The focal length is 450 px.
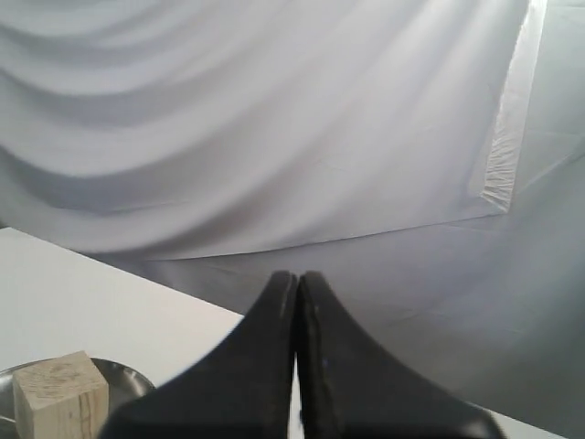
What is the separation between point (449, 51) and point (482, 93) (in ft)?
0.401

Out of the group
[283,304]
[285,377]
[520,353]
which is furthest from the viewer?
[520,353]

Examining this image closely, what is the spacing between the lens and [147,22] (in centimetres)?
131.5

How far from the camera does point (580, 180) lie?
101.3 cm

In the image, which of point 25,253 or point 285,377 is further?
point 25,253

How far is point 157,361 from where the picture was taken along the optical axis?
0.705 metres

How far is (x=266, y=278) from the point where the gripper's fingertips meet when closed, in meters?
1.314

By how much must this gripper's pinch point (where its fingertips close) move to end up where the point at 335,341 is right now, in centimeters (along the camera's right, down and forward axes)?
(0.6, -0.9, -4.0)

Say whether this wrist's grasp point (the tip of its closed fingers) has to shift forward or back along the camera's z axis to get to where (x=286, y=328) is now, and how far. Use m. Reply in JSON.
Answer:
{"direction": "back", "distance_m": 0.035}

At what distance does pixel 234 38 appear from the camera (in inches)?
49.00

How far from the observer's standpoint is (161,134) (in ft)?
4.677

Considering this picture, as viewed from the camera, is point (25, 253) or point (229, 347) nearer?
point (229, 347)

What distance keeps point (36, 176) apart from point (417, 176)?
1.384 metres

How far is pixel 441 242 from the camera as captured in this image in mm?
1177

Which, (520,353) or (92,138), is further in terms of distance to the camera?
(92,138)

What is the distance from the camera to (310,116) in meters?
1.221

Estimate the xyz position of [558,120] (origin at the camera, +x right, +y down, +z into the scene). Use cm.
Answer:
(58.5, -17.7, 99.9)

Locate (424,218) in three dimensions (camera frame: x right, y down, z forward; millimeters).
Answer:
(344, 44, 1170)

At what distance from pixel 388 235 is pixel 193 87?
0.709 m

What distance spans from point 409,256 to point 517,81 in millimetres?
500

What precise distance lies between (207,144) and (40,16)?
27.72 inches

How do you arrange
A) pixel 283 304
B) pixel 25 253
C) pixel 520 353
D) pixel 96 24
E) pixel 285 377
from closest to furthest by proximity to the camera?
pixel 285 377, pixel 283 304, pixel 25 253, pixel 520 353, pixel 96 24

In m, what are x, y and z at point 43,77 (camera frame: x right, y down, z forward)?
(-0.843, -0.420, 1.546)

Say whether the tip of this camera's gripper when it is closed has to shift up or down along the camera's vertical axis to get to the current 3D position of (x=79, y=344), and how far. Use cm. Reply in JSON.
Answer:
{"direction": "down", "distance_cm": 19.4}

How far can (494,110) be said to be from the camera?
1.032m

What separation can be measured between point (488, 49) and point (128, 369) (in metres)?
0.949

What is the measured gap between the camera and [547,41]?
3.180 ft
